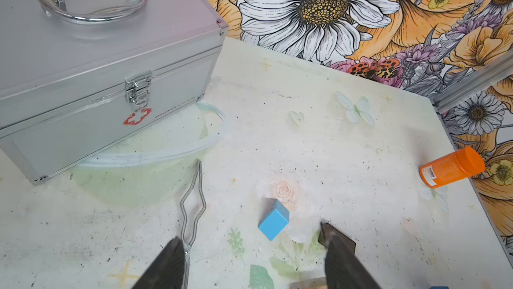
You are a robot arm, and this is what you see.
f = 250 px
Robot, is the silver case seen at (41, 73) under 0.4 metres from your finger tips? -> yes
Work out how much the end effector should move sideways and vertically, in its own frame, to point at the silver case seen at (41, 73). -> left by 0.174 metres, up by 0.023 metres
